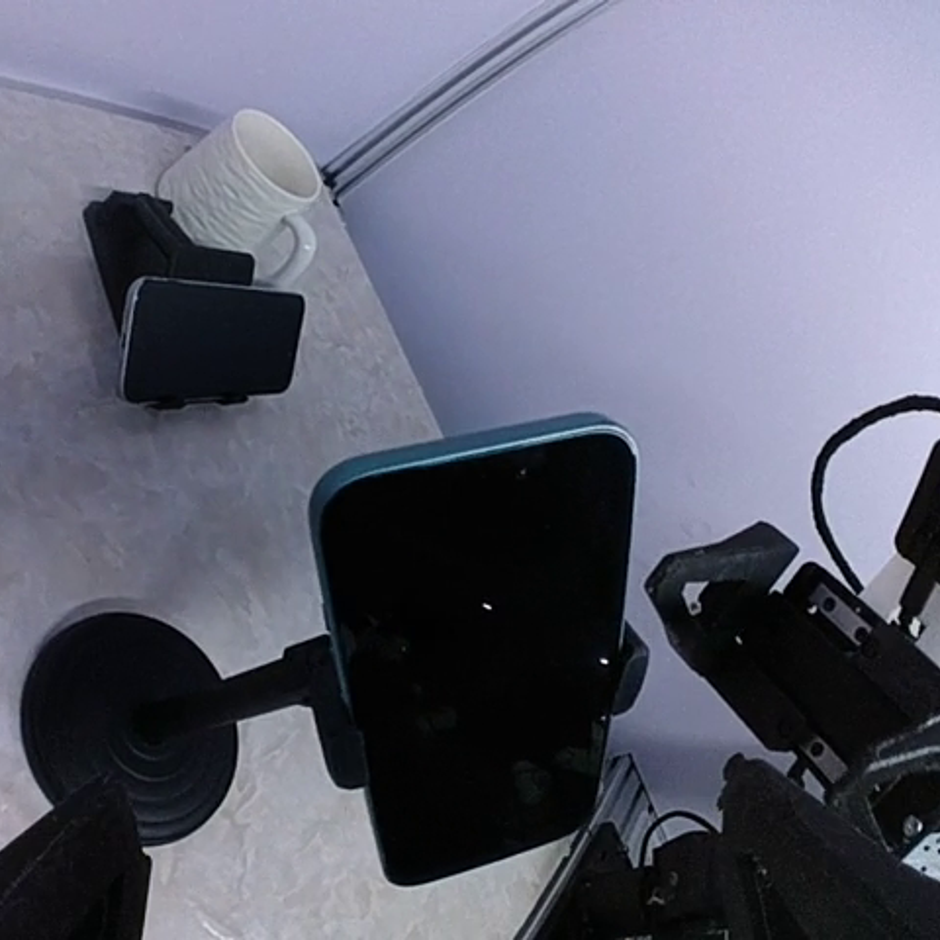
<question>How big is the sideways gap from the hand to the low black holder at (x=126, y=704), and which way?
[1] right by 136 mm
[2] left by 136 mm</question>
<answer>2</answer>
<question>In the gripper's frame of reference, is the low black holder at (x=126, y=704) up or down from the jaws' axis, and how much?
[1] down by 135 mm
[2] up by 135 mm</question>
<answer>1</answer>
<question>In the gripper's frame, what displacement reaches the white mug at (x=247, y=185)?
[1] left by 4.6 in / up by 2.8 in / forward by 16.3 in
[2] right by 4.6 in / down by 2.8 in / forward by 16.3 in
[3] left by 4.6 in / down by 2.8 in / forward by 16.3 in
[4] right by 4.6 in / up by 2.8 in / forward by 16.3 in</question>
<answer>1</answer>
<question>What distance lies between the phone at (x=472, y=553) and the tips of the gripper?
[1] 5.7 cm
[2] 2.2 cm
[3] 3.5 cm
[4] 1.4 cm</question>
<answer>1</answer>
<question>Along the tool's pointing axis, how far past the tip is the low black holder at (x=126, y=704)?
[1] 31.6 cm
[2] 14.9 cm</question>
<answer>2</answer>
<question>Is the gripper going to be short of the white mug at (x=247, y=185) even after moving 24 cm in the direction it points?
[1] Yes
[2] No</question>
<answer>1</answer>
